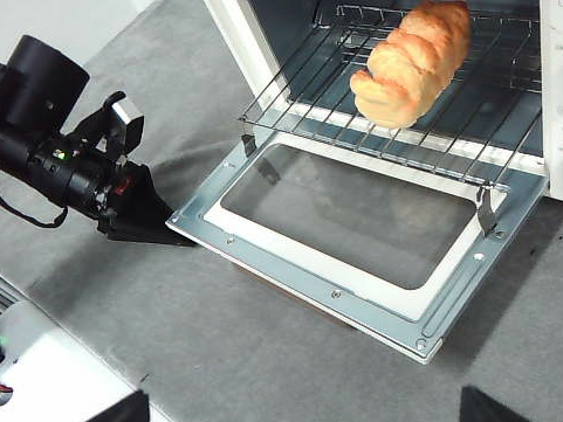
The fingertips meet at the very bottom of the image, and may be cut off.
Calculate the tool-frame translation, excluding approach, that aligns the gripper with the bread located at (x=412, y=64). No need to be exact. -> Go 8 centimeters to the right and 8 centimeters up.
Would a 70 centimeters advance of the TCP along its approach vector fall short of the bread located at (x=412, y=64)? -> no
